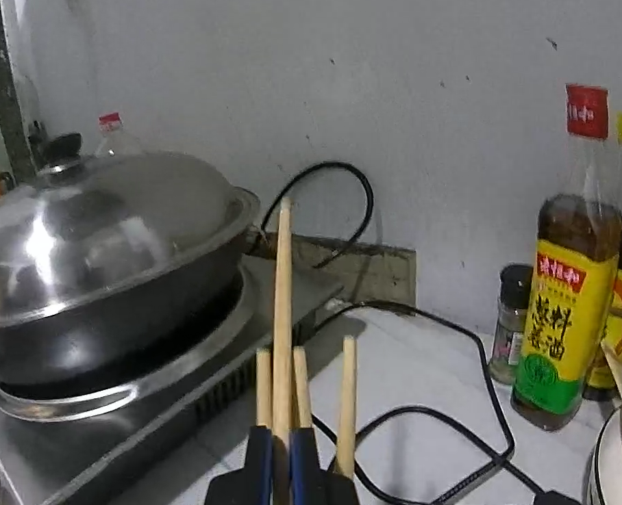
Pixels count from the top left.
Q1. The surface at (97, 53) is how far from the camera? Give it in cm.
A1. Approx. 65.2 cm

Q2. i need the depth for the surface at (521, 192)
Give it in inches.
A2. Approx. 14.5 in

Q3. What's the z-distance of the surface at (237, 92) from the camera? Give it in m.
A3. Approx. 0.521 m

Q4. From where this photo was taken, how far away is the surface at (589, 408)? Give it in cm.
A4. Approx. 30.1 cm

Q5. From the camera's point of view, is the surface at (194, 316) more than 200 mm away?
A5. Yes

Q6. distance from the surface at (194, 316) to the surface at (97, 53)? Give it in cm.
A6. Approx. 63.0 cm

